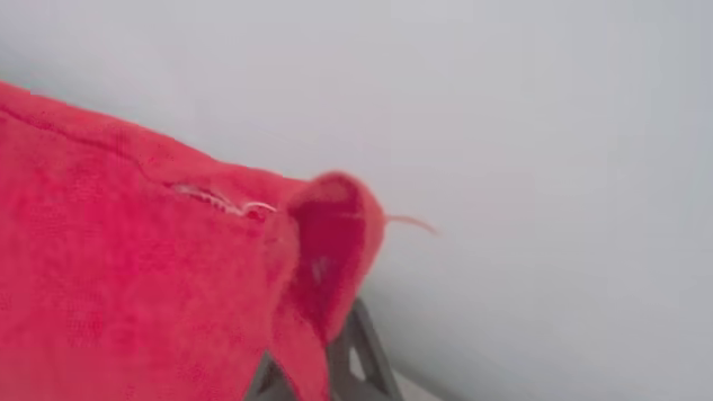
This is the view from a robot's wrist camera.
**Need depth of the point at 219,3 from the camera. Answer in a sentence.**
The depth is 37.2 cm.

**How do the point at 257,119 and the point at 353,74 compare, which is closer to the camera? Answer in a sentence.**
The point at 353,74 is closer.

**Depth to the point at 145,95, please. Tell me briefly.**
Roughly 46.6 cm from the viewpoint.

